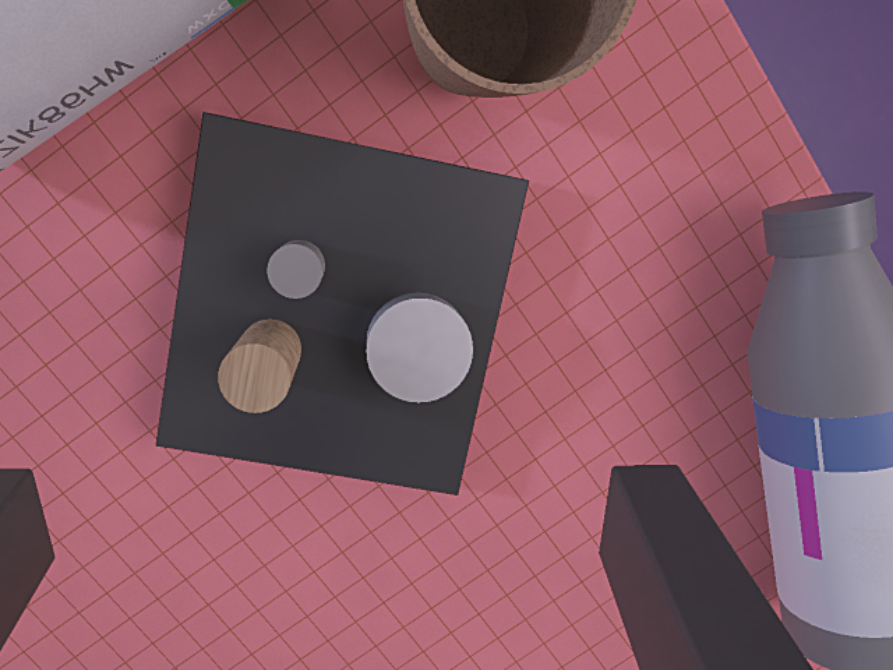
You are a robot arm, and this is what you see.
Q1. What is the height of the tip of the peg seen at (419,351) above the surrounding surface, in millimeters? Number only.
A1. 12

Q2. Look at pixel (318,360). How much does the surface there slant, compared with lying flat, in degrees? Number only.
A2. 0

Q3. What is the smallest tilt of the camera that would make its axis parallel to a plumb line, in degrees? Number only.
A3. 13

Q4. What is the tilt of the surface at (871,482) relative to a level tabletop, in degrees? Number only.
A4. 14

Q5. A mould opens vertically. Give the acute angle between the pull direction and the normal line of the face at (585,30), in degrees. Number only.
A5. 85

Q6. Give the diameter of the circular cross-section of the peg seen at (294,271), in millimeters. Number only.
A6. 16

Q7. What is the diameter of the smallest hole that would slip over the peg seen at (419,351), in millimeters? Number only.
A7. 32

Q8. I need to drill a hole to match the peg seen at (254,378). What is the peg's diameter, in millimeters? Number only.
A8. 19

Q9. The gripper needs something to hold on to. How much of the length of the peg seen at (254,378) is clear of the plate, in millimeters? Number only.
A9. 36

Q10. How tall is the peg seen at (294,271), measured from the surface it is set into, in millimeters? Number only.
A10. 16

